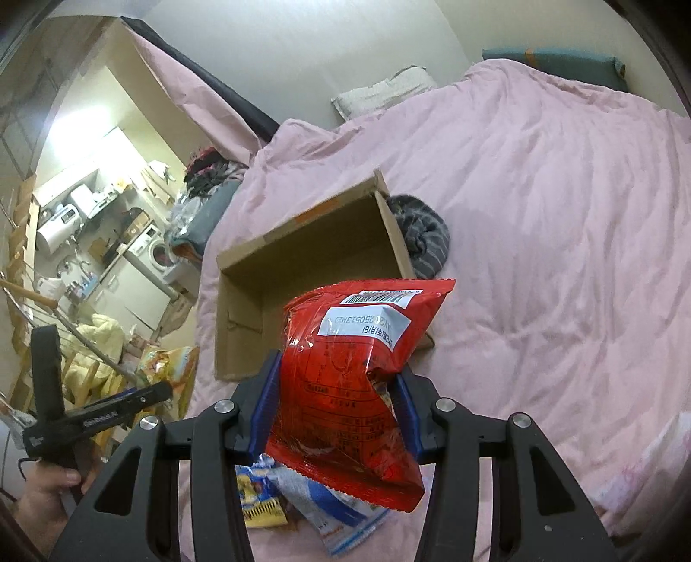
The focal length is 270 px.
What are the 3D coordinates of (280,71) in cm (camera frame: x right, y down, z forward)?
(-33.1, -133.3, 121.4)

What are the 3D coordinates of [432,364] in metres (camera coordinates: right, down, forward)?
(0.111, 0.087, 0.279)

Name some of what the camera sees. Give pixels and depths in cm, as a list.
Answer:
- grey striped cloth (421, 236): 37.1 cm
- red snack bag (345, 389): 9.2 cm

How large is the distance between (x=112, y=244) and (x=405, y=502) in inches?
132.09

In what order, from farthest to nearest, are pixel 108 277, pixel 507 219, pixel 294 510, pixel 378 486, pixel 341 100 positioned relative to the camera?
pixel 108 277
pixel 341 100
pixel 507 219
pixel 294 510
pixel 378 486

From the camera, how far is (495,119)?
0.535 meters

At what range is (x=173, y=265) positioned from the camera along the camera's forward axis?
96.5 centimetres

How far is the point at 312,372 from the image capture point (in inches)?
3.94

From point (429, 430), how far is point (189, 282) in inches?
45.29

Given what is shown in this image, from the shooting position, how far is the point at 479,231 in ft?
1.167

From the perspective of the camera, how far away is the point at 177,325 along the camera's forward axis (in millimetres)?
2095

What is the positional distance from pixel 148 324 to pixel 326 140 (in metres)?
2.375

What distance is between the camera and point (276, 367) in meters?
0.102

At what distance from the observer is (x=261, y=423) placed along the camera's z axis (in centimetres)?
7.5

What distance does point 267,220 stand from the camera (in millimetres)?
739

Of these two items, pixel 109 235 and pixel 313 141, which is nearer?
pixel 313 141

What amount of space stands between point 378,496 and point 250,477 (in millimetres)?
216

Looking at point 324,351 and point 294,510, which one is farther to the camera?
point 294,510
